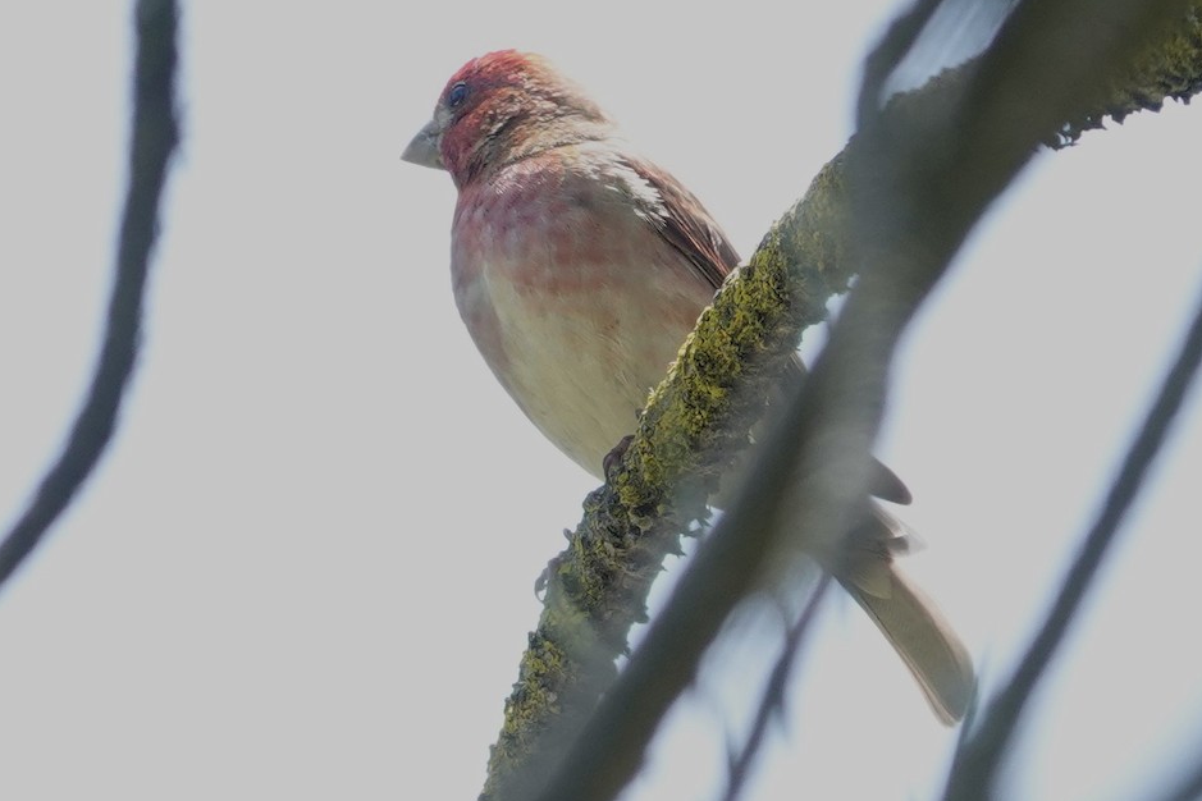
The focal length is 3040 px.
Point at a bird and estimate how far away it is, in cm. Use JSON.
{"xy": [618, 303], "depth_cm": 49.6}
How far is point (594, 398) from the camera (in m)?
0.495
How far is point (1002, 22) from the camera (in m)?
0.228
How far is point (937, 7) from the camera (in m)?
0.232
